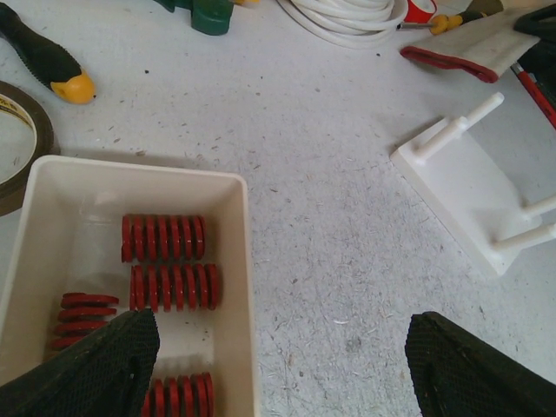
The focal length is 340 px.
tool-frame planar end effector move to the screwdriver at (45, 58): Left by 173 mm, up by 68 mm
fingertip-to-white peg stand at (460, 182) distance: 353 mm
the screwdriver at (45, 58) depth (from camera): 240 mm
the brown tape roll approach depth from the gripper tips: 162 mm
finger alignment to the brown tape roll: Left by 184 mm, up by 40 mm
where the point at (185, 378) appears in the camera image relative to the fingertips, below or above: Below
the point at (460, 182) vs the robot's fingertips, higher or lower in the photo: Higher
